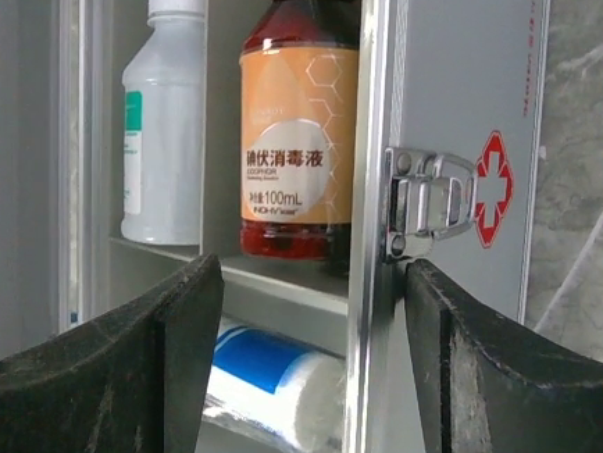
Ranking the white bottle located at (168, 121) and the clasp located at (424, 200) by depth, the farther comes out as the white bottle.
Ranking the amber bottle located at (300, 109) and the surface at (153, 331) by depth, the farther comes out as the amber bottle located at (300, 109).
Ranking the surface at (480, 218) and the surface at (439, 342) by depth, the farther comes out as the surface at (480, 218).
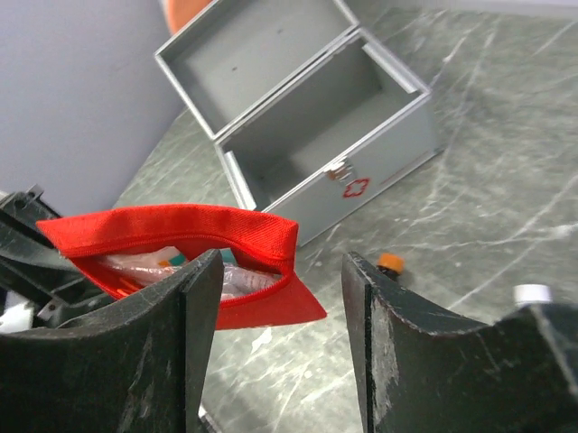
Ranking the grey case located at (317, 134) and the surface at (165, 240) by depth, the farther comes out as the grey case located at (317, 134).
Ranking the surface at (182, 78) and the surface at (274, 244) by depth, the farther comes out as the surface at (182, 78).
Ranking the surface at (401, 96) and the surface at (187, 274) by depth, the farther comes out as the surface at (401, 96).
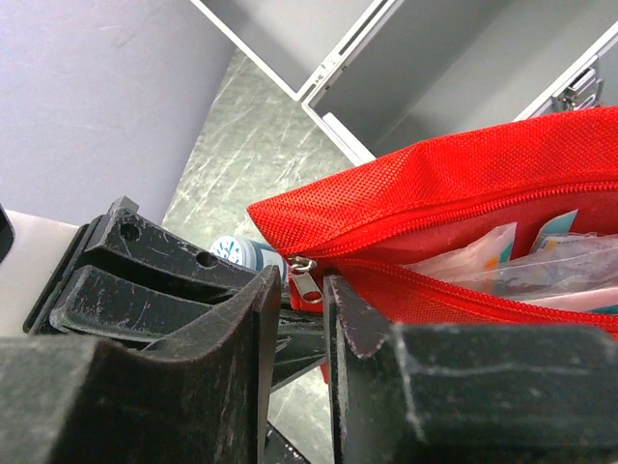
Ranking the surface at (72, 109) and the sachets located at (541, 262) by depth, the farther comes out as the surface at (72, 109).
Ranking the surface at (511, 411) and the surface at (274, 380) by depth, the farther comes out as the surface at (274, 380).
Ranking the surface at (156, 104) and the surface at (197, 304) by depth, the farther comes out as the surface at (156, 104).
